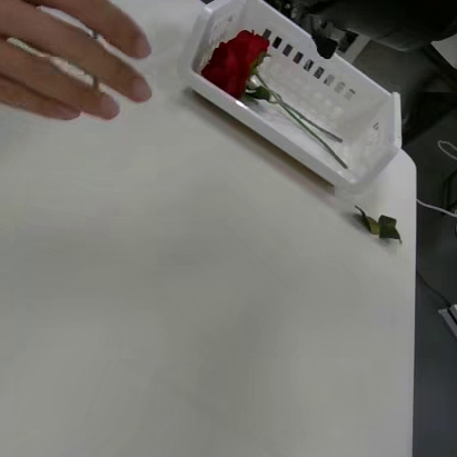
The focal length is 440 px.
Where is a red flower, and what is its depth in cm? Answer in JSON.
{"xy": [235, 60], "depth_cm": 68.8}
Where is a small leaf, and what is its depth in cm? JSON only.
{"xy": [380, 226], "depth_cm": 72.6}
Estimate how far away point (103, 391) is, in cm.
36.1
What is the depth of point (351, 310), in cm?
57.9
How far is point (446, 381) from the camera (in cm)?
190.3
